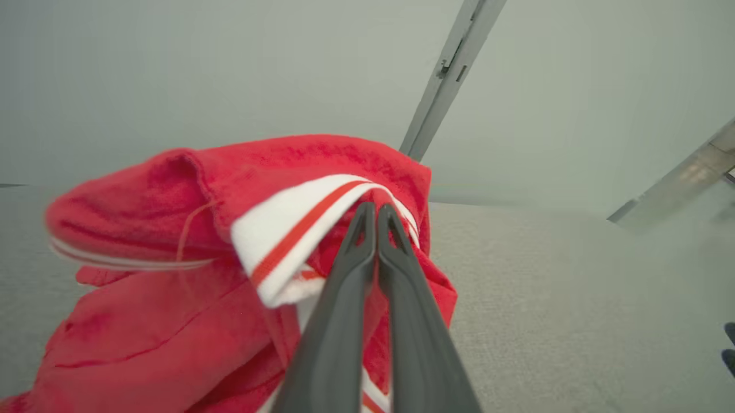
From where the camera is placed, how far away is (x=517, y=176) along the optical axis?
0.819 metres

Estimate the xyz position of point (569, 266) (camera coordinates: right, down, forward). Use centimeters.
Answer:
(33.2, 11.2, 44.8)

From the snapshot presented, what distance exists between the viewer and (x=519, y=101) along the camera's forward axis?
630 mm

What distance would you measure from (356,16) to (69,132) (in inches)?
19.98

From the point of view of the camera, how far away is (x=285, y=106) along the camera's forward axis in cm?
51.1

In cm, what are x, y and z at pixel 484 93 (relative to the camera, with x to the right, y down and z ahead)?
(25.6, -22.5, 59.9)

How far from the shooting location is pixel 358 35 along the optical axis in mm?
459

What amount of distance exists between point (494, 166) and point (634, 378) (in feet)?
1.770

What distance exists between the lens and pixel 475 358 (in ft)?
0.889

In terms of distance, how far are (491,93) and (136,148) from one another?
0.706 m

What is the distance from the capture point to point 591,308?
390 mm

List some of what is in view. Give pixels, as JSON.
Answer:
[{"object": "garment", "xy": [161, 327]}]

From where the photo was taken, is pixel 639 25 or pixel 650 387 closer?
pixel 650 387

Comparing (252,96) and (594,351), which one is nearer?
(594,351)

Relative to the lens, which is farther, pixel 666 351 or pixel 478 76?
pixel 478 76

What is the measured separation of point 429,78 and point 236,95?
358mm

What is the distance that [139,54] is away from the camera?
39.4 cm

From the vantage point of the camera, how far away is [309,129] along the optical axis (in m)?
0.558
